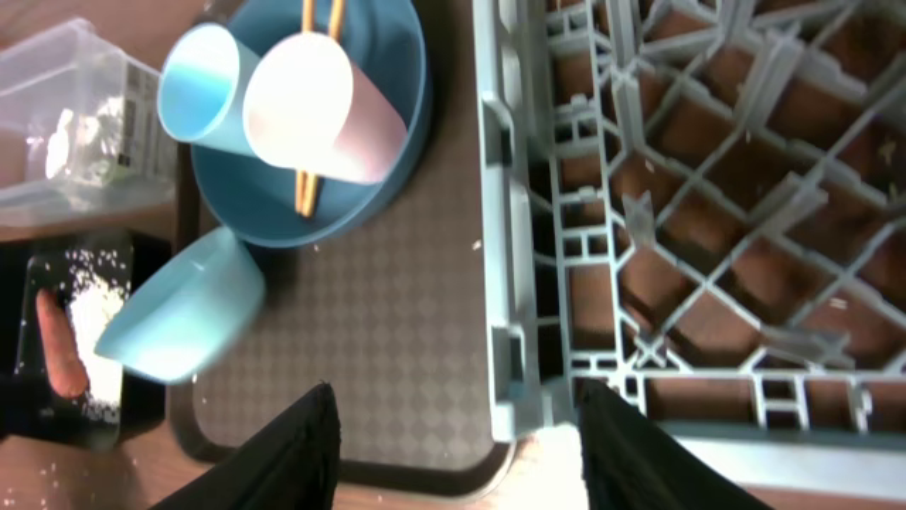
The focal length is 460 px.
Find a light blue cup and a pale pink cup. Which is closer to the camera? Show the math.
Light blue cup: pixel (180, 320), depth ≈ 29.2 cm
Pale pink cup: pixel (326, 128), depth ≈ 24.9 cm
Comparison: 24.9 < 29.2
Answer: pale pink cup
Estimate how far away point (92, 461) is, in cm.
43.4
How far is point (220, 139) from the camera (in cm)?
29.8
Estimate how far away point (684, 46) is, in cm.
24.4
